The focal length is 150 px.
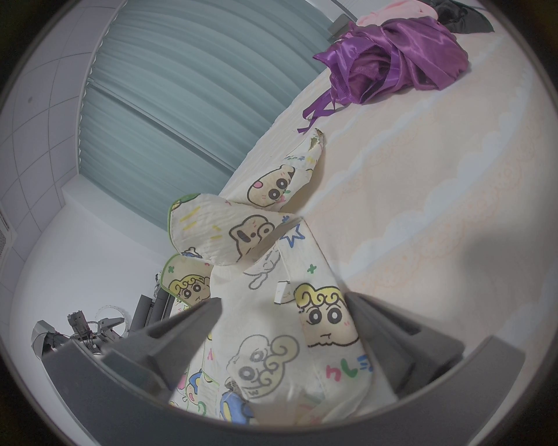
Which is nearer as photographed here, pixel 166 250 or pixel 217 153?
pixel 217 153

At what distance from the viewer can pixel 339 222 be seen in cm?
10.5

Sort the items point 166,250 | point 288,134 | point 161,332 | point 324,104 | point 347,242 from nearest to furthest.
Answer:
point 161,332, point 347,242, point 324,104, point 288,134, point 166,250

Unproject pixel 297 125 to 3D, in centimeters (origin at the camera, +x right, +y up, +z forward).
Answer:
(5.2, 25.9, 35.5)

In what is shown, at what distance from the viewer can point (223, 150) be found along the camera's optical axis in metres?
1.369

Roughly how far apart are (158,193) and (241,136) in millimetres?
1373

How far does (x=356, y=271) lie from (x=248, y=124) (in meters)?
1.502

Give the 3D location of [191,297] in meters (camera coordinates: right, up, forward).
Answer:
(-0.122, -0.104, 0.180)

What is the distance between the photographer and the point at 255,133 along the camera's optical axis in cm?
127.5

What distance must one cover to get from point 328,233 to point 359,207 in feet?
0.097

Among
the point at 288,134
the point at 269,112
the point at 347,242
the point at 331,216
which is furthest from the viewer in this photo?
the point at 269,112

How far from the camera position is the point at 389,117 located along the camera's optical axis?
0.341 ft

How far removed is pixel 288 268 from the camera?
0.389ft

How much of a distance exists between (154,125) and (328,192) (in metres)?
1.914

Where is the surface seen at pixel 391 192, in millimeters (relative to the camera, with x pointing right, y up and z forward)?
(71, 19, 80)

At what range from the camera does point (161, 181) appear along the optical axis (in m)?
1.541

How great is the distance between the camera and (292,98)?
106.2 cm

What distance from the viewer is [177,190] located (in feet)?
5.422

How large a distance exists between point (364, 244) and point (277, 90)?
147.4 cm

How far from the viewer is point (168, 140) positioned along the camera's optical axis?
122.7 centimetres

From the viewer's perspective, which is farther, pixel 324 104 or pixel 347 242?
pixel 324 104

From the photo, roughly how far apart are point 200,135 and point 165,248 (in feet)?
5.838

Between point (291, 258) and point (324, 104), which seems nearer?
point (291, 258)
